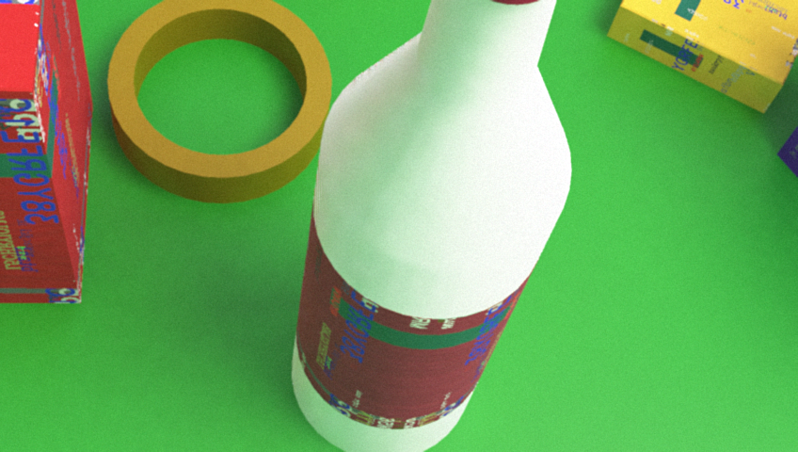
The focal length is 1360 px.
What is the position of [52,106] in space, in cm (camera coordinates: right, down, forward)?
(-12.0, -4.1, 47.3)

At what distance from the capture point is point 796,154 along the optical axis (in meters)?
0.634

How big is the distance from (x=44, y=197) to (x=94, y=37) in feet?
0.543

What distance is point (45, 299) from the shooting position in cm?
56.7

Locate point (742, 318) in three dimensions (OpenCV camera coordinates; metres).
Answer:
(0.153, 0.041, 0.606)

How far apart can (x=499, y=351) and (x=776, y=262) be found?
0.139 m

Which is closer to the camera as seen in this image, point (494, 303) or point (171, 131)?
point (494, 303)

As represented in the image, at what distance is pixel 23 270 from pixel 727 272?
307 mm

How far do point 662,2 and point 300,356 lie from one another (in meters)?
0.256

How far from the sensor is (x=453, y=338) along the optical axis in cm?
44.3

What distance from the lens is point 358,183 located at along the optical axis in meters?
0.389

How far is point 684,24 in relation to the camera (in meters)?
0.642

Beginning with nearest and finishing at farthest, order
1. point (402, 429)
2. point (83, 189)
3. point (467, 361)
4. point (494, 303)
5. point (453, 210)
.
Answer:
1. point (453, 210)
2. point (494, 303)
3. point (467, 361)
4. point (402, 429)
5. point (83, 189)

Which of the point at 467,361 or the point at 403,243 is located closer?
the point at 403,243

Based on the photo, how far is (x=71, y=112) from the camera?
20.88 inches

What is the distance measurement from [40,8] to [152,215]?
0.547 feet

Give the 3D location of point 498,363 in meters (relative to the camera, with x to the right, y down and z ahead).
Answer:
(0.042, 0.059, 0.583)

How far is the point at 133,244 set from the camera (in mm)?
588

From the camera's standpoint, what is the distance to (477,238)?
0.386 m

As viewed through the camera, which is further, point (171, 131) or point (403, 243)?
point (171, 131)

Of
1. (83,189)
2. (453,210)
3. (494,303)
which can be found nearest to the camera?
(453,210)

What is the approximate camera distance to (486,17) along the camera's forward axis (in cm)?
32.3

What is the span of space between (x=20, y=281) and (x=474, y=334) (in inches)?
8.08
